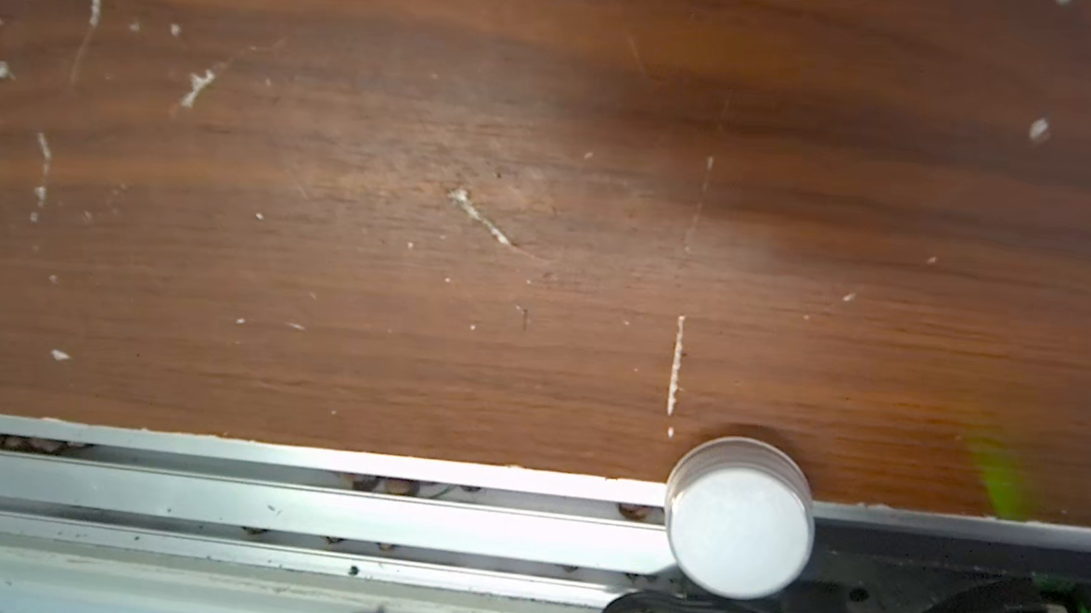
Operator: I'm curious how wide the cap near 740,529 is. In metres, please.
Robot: Best guess: 0.040m.
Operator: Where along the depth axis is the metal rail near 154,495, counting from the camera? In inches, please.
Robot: Roughly 8.3in.
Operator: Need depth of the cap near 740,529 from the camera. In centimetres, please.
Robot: Looks like 17.0cm.
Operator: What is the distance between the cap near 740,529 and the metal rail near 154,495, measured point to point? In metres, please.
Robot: Roughly 0.193m.
